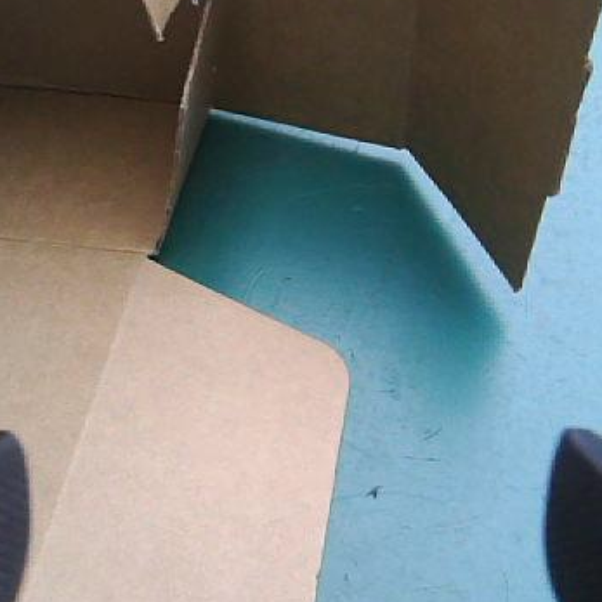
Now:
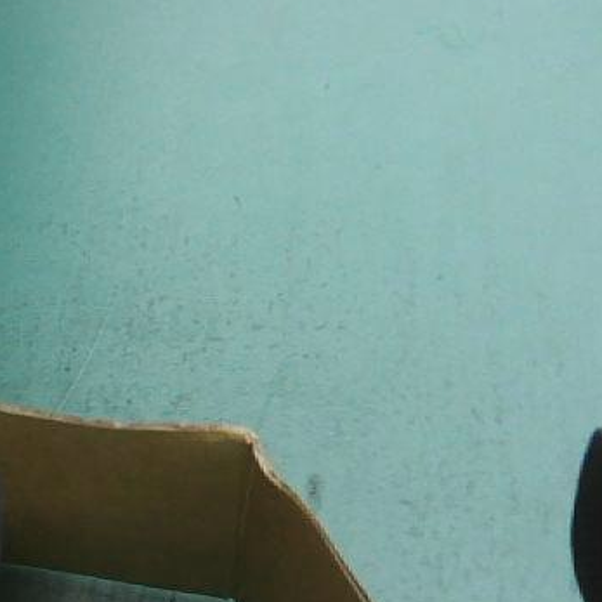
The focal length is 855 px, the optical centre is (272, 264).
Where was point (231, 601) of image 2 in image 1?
[404, 150]
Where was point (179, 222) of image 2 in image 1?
out of view
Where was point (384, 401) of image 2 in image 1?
hidden
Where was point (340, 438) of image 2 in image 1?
hidden
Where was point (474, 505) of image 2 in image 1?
out of view
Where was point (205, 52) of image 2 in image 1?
out of view
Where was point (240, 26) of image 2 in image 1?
out of view
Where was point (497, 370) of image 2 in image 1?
out of view
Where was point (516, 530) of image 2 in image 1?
out of view
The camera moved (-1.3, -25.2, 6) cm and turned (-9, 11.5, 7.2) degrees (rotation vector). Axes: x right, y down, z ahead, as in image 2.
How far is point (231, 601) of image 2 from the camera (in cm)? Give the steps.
Same point in image 1: (404, 150)
Lens distortion: small
With the camera's turn undone = (404, 150) rotated by (9, -11.5, -7.2) degrees = (209, 5)
Disparity in y = 5 - 601 = -596 px
Pixels from centre = 5 - 264 = -259 px
Depth = (focal length * move down - pixels from centre * move ahead) / disparity = (855 * (-25.2) - (-259) * 6) / (-596) = (-21546 - (-1554)) / (-596) = -19992 / (-596) = 33.5 cm
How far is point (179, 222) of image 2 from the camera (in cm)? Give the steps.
Same point in image 1: out of view, so can't triangulate
Depth by eye ~ 41.9 cm
